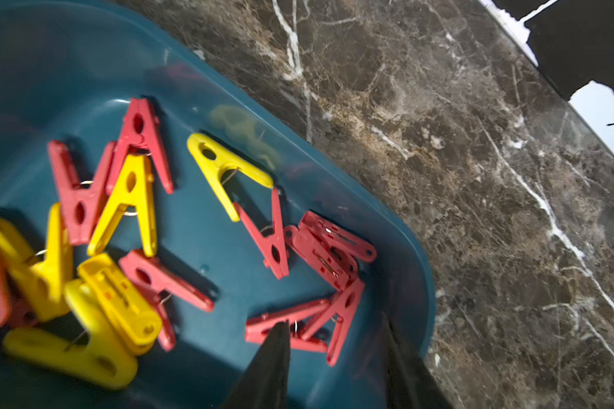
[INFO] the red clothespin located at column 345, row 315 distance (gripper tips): 93 mm.
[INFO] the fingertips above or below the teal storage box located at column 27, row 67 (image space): Below.
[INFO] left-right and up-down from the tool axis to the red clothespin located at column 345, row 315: 7 mm to the right, 69 mm down.
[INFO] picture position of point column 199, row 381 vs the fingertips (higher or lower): Lower.
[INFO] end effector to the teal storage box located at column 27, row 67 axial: 65 mm.
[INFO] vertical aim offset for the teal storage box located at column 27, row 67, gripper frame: 80 mm up.
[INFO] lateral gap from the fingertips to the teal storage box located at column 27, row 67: 142 mm to the left.
